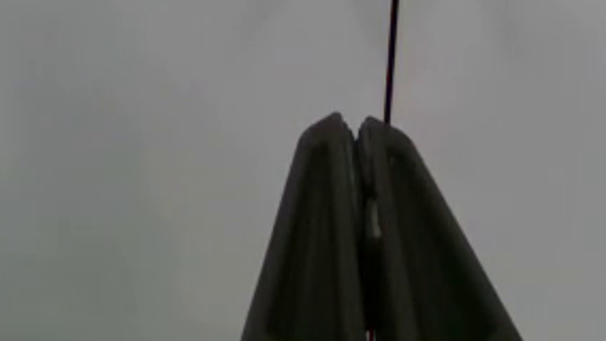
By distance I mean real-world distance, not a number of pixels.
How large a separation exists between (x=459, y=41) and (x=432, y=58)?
20 millimetres

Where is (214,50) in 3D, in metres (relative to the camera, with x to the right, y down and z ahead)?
(-0.055, -0.074, 0.432)

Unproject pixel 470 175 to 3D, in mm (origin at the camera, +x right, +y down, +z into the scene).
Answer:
(114, 4, 474)

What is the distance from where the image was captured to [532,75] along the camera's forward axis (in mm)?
416

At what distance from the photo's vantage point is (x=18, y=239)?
22.74 inches

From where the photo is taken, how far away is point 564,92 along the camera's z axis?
421 mm

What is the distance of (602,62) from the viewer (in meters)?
0.404

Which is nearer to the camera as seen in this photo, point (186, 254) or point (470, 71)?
point (470, 71)

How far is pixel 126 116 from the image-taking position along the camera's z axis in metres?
0.476

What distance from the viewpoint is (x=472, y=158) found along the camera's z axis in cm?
46.4

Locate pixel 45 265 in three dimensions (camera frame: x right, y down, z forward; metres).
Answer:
(-0.220, 0.082, 0.597)

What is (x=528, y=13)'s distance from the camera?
389 mm

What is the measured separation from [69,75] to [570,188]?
0.344m

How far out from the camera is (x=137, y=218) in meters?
0.543

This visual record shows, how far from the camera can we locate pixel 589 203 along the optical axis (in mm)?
477

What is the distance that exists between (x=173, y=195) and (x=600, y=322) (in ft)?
1.157

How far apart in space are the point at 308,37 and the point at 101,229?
248mm

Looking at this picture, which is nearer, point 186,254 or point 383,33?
point 383,33

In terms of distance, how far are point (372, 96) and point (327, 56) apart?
0.040m
